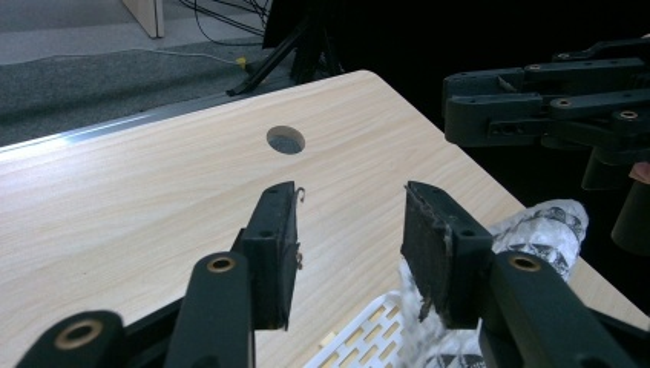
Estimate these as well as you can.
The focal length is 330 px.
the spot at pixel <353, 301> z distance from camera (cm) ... 31.4
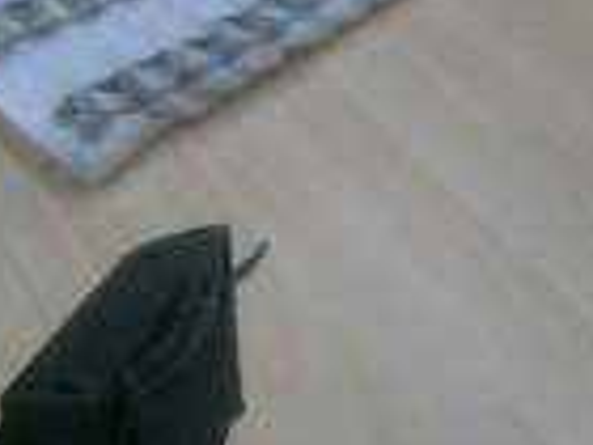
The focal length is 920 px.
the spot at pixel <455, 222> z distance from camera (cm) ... 16.9
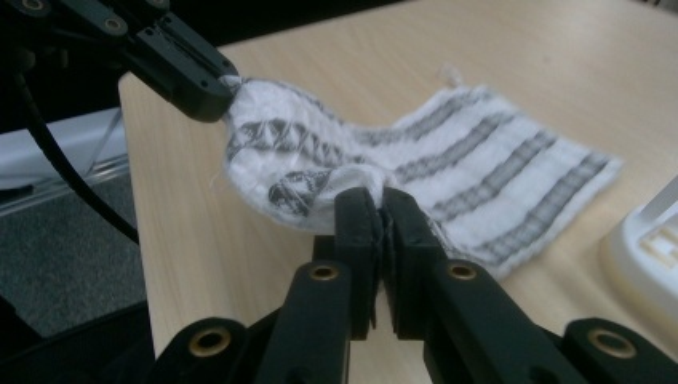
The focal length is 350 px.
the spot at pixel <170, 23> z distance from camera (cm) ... 14.1
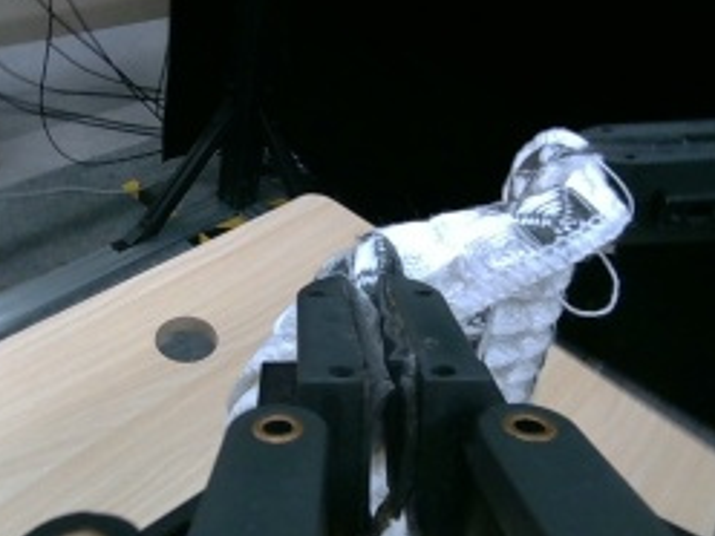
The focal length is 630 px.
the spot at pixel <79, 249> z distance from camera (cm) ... 142.6
